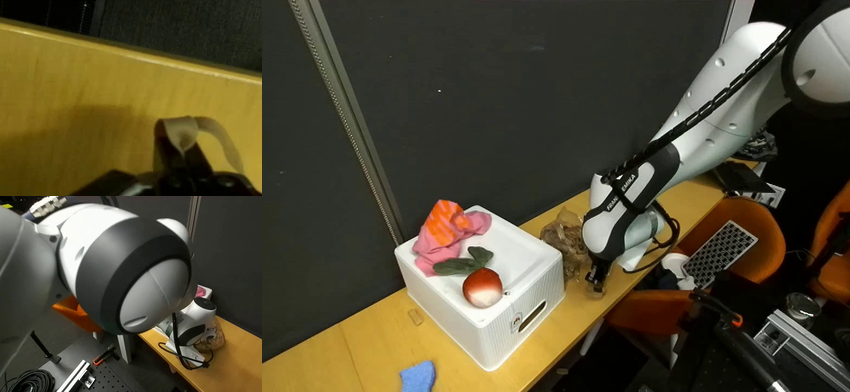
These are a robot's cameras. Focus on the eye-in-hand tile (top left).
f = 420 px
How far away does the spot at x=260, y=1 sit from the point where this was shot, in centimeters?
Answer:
I'd estimate 97.1 cm.
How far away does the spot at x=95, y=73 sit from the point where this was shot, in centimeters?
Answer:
I'd estimate 20.5 cm.
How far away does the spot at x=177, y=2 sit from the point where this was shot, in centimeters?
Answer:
I'd estimate 94.5 cm.
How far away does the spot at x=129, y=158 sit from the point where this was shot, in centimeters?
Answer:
I'd estimate 21.7 cm.
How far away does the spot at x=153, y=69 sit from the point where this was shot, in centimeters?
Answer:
I'd estimate 20.7 cm.
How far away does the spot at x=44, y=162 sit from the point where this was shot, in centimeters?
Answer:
I'd estimate 21.2 cm.
